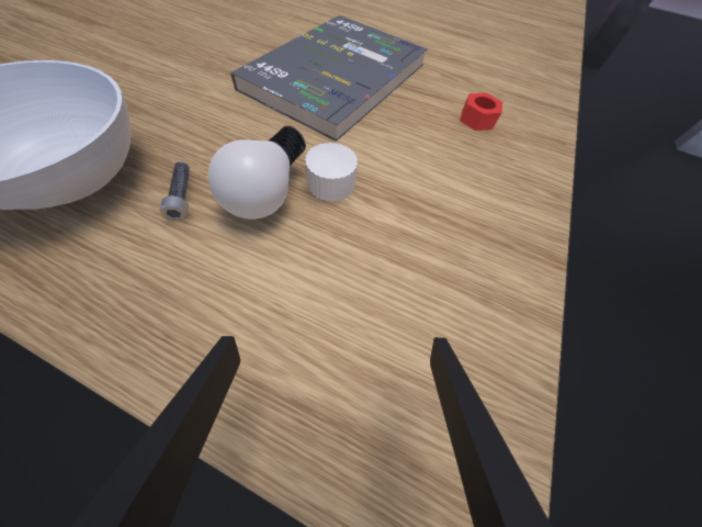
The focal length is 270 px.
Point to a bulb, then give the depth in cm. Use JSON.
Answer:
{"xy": [255, 172], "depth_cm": 18.5}

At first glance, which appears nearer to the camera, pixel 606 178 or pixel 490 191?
pixel 490 191

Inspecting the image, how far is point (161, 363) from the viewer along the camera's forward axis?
17.0 centimetres

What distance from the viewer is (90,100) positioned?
241 millimetres

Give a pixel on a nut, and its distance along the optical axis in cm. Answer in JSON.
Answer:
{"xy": [479, 115], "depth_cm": 30.0}

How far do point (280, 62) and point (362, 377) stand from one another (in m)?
0.350

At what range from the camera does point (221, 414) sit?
6.27 inches

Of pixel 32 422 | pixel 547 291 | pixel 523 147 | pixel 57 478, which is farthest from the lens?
pixel 32 422

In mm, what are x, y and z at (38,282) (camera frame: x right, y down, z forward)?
(-216, 13, 189)

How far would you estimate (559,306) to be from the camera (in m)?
0.210

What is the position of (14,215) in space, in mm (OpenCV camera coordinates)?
(-263, -37, 214)

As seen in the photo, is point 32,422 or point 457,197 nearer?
point 457,197

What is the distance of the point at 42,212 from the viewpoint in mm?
217

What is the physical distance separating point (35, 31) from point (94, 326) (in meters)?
0.442

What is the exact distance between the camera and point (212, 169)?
18.9 centimetres

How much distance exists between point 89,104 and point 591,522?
1.294 meters

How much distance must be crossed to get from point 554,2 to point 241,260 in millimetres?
779

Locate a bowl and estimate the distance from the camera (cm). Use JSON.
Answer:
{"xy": [54, 127], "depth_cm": 24.5}

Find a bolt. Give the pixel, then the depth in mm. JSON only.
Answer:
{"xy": [177, 193], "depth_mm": 219}

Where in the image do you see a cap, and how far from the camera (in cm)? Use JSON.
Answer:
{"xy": [330, 171], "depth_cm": 22.6}

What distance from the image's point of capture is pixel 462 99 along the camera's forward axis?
0.344 meters

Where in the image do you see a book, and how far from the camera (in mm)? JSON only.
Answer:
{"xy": [330, 75], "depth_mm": 313}

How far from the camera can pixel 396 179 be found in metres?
0.265
